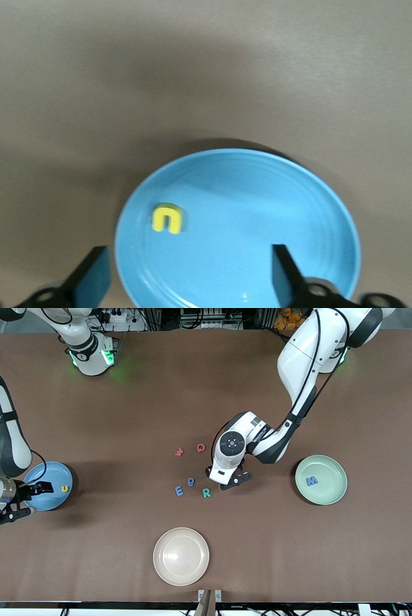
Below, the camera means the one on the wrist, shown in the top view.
### The distance from the gripper fingertips to the plate at [268, 222] is what (mm)? Roughly is fine. Just the number.
101

